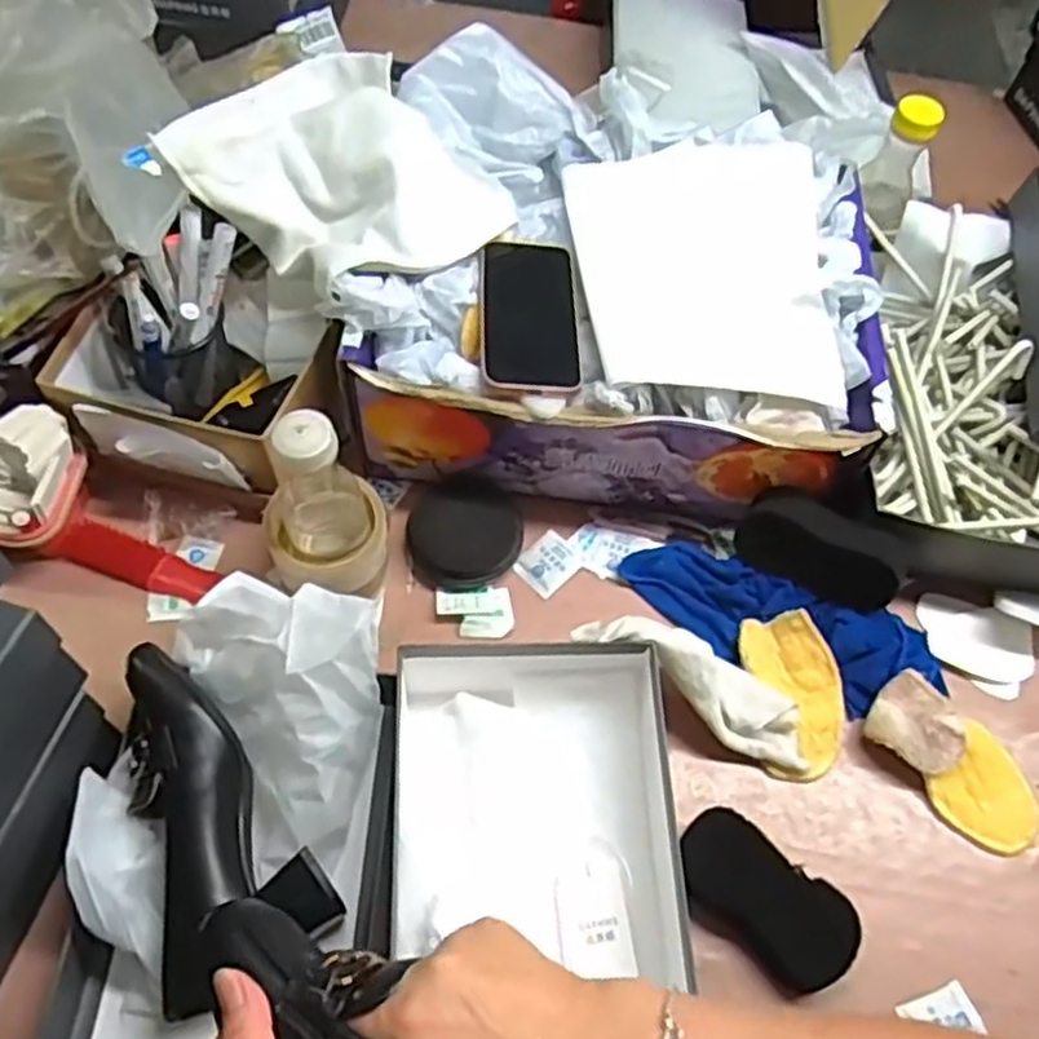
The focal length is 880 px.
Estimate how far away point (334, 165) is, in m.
0.640
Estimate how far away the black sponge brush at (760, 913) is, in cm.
59.0
